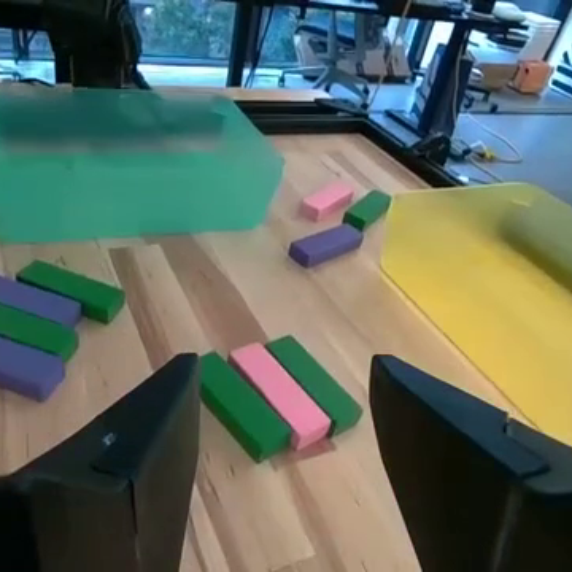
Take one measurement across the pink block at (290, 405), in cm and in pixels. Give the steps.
True size ≈ 7.7 cm
Endpoints: (246, 345), (317, 440)
Size in pixels = √((317 - 246)² + (440 - 345)²) = 119 px
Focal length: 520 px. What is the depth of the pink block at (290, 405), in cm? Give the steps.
Depth = focal length · true size / size in pixels = 520 · 7.7 / 119 = 33.6 cm
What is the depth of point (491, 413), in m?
0.08
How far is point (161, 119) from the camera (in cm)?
57.0
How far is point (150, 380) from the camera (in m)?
0.09
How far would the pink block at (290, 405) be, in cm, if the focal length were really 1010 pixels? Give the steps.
Depth = focal length · true size / size in pixels = 1010 · 7.7 / 119 = 65.4 cm
